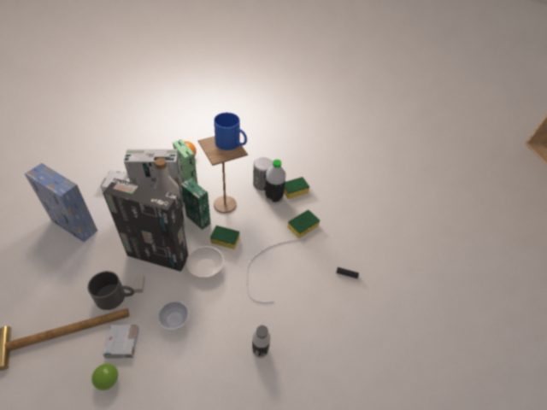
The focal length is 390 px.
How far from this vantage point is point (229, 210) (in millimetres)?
1388

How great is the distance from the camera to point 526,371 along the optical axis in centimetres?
108.2

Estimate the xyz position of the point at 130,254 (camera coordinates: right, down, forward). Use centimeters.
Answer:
(-45.4, 15.9, 123.3)

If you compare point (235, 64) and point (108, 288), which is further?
point (235, 64)

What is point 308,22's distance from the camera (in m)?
2.464

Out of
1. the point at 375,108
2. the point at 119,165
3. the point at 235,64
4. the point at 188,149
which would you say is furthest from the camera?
the point at 235,64

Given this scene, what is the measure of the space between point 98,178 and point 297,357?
0.970 m

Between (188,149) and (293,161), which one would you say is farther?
(293,161)

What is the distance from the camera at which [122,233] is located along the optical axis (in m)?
1.148

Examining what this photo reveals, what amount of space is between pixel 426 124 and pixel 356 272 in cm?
94.5

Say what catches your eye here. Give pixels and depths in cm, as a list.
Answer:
- bottle (275, 183): 134.3 cm
- box (120, 341): 103.8 cm
- bowl (205, 261): 124.5 cm

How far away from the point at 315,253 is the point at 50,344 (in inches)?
31.96

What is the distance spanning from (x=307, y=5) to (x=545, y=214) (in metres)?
1.982

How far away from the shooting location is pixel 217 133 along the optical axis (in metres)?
1.161

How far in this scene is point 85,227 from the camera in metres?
1.246

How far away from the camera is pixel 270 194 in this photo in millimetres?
1391

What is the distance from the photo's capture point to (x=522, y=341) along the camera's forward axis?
114.0 centimetres

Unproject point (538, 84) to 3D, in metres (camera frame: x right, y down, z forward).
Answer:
(1.455, -0.658, 2.131)
